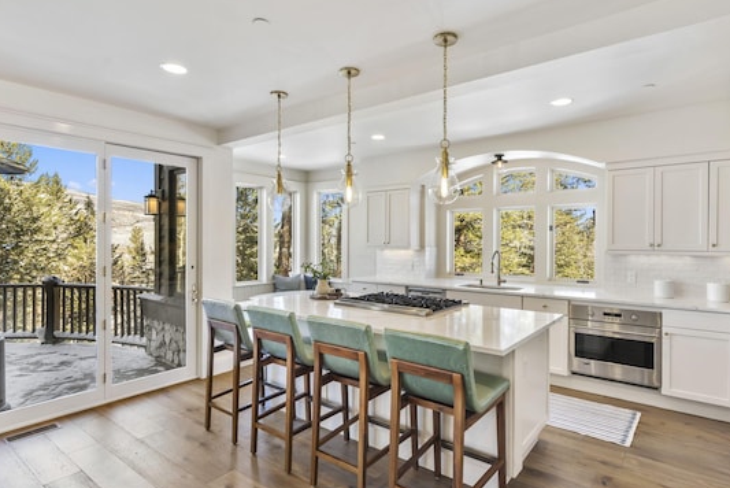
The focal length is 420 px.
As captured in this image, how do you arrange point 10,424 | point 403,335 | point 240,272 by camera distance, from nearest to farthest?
1. point 403,335
2. point 10,424
3. point 240,272

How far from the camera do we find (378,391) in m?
2.36

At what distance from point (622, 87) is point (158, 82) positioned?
11.8 ft

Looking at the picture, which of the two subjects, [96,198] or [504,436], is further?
[96,198]

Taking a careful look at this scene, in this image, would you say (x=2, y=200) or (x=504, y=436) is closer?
(x=504, y=436)

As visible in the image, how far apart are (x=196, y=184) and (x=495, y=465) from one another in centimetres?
385

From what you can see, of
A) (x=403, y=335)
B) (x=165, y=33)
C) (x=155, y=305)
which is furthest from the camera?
(x=155, y=305)

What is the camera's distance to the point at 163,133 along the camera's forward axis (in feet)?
13.7

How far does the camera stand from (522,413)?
242 centimetres

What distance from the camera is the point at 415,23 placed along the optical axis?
2.36 m

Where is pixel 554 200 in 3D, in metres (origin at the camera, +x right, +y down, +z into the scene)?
(2.22, -0.50, 4.82)

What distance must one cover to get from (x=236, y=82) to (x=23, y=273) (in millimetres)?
2261

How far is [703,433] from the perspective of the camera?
3074 millimetres

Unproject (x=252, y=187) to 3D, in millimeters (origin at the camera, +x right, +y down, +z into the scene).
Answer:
(-1713, -866, 6456)

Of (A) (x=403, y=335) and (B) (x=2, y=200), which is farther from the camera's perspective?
(B) (x=2, y=200)

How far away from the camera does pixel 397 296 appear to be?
3343mm

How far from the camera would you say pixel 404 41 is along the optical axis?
8.41ft

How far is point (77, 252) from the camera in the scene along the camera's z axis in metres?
3.65

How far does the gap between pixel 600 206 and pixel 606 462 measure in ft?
9.16

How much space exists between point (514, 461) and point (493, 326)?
2.45ft

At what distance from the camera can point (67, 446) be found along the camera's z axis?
3.00 m

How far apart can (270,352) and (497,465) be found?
5.14ft

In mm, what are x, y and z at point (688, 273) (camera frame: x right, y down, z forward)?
(3052, 280, 3820)
